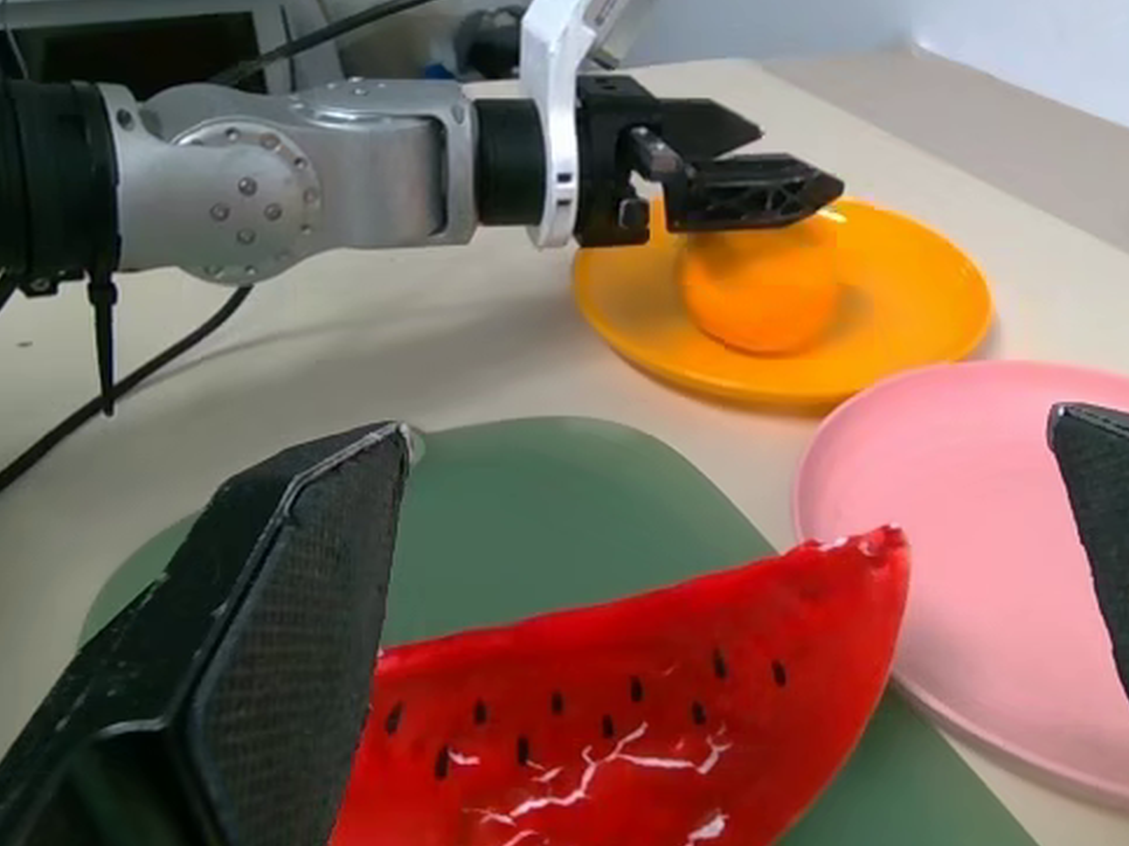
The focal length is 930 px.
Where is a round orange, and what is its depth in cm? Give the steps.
Location: (763, 293)
Edge pixels: (685, 306), (844, 277)
Apparent span = sqrt((844 - 685)**2 + (306 - 277)**2) = 162 px
True span ~ 7.0 cm
Distance = focal length * true span / apparent span = 930 * 7.0 / 162 = 40.2 cm
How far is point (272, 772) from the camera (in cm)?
6.6
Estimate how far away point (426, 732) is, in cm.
17.5
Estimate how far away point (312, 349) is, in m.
0.410
